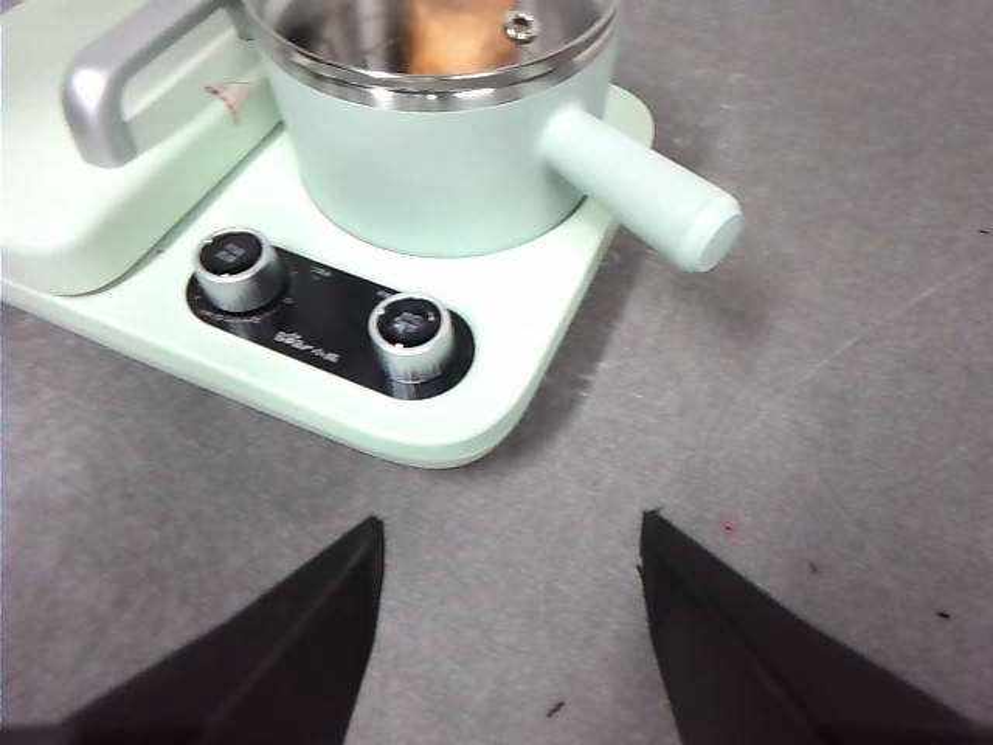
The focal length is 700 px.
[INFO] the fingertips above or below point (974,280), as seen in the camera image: below
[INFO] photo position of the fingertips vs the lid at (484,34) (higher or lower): lower
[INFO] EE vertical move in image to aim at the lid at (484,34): up
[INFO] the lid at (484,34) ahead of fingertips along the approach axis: 22 centimeters
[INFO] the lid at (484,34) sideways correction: 1 centimeter left
